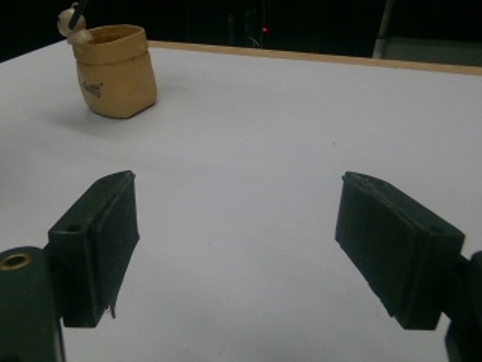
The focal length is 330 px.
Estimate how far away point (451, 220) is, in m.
0.188
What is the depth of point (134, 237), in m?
0.098
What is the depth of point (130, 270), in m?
0.183
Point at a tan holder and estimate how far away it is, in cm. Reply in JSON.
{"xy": [113, 70], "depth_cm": 31.1}
